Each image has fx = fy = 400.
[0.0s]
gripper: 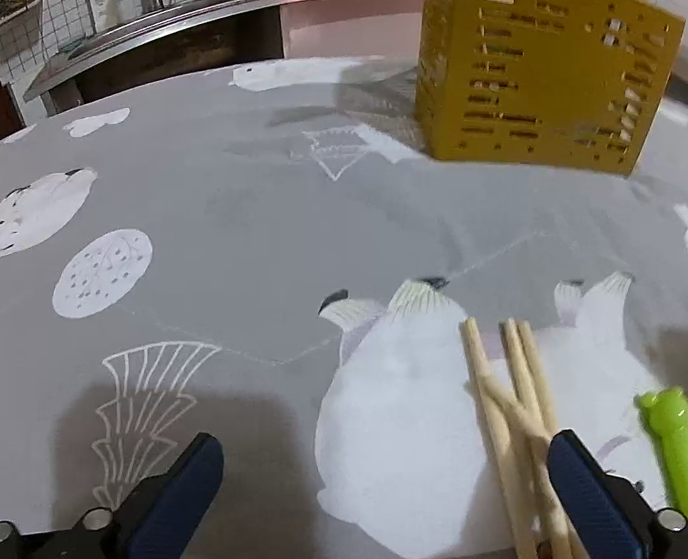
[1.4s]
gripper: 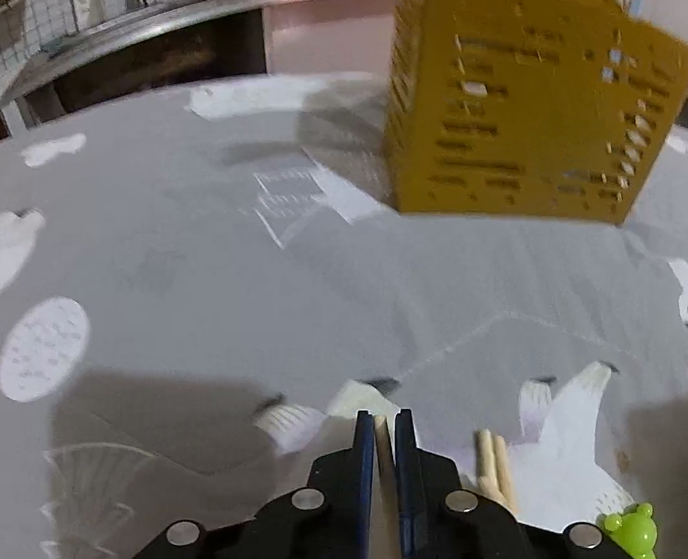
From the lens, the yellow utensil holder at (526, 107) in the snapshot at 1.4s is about 6.3 inches away.
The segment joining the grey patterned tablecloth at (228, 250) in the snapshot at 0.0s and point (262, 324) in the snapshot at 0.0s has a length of 1.9 inches.
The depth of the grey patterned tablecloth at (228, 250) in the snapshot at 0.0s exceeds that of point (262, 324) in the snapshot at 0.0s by 1.1 inches.
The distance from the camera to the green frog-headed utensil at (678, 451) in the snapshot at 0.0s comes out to 3.8 inches.
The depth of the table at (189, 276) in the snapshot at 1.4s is 7.0 inches.
